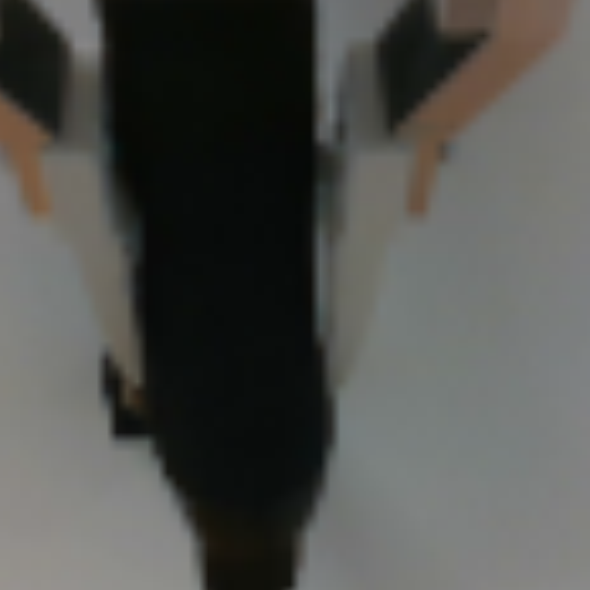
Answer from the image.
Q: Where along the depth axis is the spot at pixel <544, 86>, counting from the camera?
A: 378 millimeters
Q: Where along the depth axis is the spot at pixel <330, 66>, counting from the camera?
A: 363 millimeters
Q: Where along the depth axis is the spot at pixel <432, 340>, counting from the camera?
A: 404 millimeters
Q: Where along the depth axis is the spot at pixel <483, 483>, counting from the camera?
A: 436 millimeters
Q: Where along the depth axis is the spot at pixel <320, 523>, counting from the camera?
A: 429 millimeters
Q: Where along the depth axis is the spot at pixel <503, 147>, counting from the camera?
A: 384 millimeters
